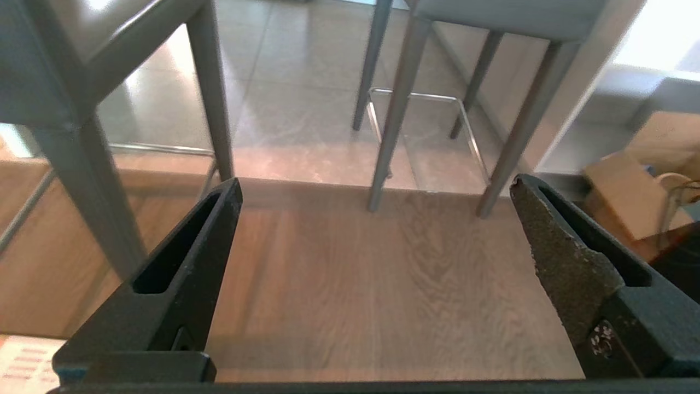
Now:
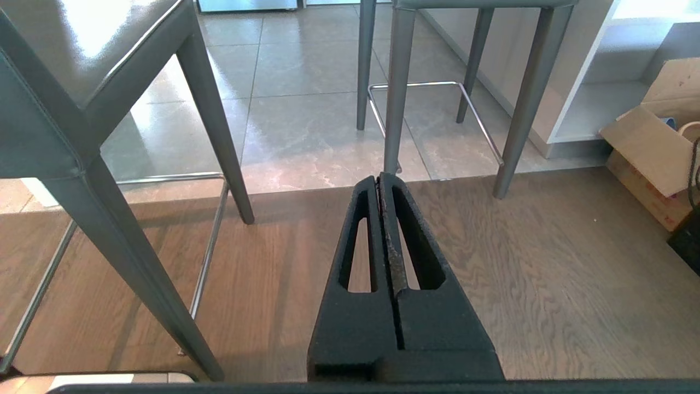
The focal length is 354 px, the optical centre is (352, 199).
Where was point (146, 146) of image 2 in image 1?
[135, 112]
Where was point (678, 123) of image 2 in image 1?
[657, 171]
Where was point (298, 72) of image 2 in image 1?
[301, 63]
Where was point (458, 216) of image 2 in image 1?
[439, 229]
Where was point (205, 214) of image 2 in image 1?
[188, 190]
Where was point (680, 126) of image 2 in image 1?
[658, 174]
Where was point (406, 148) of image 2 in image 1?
[398, 155]
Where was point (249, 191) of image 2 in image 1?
[237, 174]
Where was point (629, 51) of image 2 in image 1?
[622, 96]
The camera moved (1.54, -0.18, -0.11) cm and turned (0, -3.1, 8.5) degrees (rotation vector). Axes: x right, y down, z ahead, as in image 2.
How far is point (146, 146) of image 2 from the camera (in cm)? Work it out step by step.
Match in image 1: (135, 112)
Lens distortion: small
With the camera's turn undone = (135, 112) rotated by (0, 3.1, -8.5) degrees = (150, 145)
Parallax in x = 150 − 146 = 4 px, too small to triangulate
Depth by eye ≈ 119.7 cm
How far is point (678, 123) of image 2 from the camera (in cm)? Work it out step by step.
Match in image 1: (657, 171)
Lens distortion: small
With the camera's turn undone = (657, 171) rotated by (0, 3.1, -8.5) degrees = (684, 121)
Parallax in x = 684 − 678 = 6 px, too small to triangulate
Depth by eye ≈ 106.8 cm
